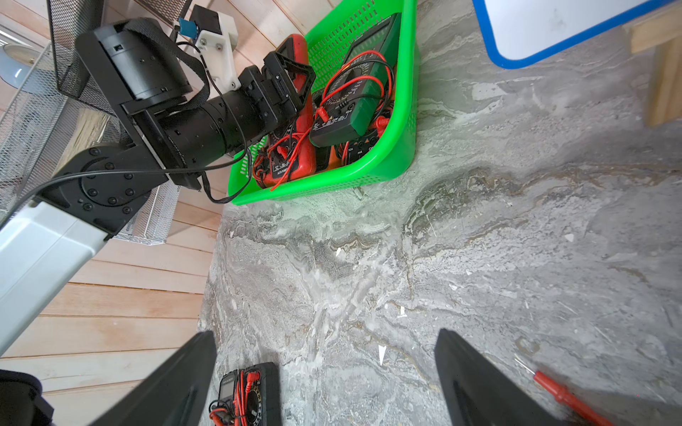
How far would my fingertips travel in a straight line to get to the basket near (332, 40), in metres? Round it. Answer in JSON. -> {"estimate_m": 0.44}
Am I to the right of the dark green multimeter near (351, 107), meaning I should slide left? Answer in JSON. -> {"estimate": false}
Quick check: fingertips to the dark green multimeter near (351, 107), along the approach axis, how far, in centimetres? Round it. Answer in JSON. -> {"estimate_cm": 22}
